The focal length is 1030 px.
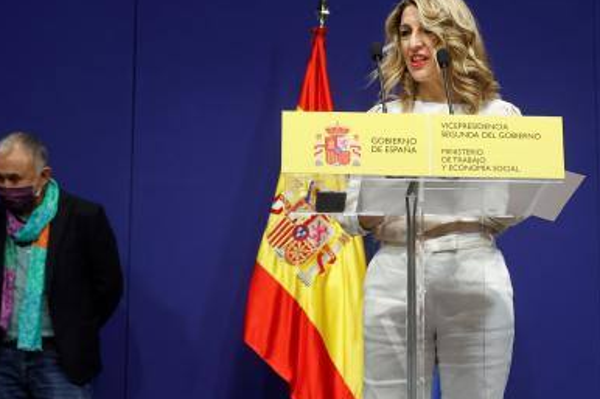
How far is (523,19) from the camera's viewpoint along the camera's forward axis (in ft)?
13.7

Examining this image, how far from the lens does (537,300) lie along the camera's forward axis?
13.0 feet

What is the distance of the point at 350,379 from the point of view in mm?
3629

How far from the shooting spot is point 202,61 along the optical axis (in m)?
4.18

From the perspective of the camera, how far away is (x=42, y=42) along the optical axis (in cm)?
421

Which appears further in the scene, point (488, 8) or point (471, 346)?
point (488, 8)

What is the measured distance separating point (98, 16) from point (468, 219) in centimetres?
242

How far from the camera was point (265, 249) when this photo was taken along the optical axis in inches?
148

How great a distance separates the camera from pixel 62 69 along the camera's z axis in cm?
418

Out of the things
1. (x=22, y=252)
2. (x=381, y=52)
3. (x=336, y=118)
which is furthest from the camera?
(x=22, y=252)

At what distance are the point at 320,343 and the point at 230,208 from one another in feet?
2.33

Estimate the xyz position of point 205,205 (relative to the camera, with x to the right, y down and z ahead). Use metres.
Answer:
(-0.37, 0.03, 4.08)

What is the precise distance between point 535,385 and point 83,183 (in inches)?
76.0

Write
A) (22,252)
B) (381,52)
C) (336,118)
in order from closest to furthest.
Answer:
(336,118) → (381,52) → (22,252)

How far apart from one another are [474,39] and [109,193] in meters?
2.11

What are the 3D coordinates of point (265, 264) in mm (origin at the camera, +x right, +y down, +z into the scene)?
(-126, 238, 3754)

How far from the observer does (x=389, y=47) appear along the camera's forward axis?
2.40 metres

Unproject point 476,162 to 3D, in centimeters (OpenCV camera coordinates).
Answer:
(32, -7, 186)

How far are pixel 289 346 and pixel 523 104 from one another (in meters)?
1.39

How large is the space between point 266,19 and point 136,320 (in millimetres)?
1307

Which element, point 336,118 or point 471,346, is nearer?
point 336,118

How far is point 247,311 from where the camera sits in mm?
3747

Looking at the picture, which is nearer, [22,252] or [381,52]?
[381,52]
